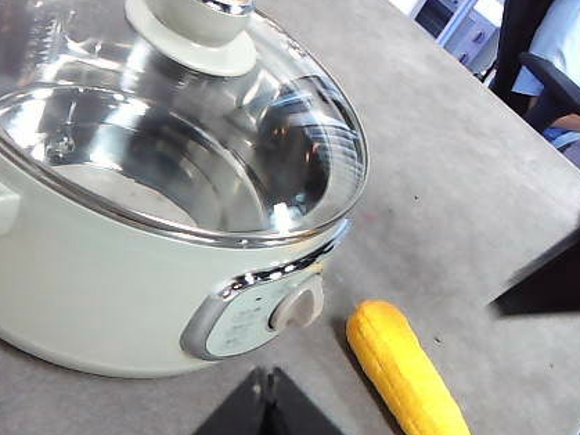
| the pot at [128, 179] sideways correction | 10 centimeters left |
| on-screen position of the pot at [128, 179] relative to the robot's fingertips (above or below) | above |
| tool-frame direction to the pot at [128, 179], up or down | down |
